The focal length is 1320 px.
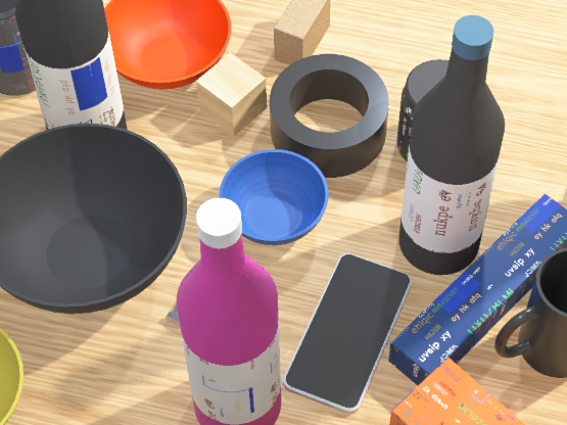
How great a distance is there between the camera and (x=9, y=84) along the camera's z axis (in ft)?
4.28

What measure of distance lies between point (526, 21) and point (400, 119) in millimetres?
226

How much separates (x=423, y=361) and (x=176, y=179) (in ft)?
0.90

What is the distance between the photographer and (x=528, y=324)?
3.678ft

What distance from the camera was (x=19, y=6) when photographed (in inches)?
44.31

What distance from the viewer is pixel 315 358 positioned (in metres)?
1.16

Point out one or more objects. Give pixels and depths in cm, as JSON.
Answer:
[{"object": "bowl", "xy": [276, 195], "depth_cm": 125.3}, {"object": "mug", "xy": [555, 330], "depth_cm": 108.5}]

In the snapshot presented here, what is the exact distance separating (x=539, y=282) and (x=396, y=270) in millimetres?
165

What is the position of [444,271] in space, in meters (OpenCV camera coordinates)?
(0.148, 0.054, 1.202)

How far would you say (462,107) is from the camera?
1025 millimetres

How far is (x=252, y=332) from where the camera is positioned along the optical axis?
0.97 meters

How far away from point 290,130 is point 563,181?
269mm

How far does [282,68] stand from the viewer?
1341mm

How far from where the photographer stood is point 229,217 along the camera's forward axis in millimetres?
889

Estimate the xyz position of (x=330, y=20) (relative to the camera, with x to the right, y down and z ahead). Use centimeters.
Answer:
(4.9, -20.1, 137.4)
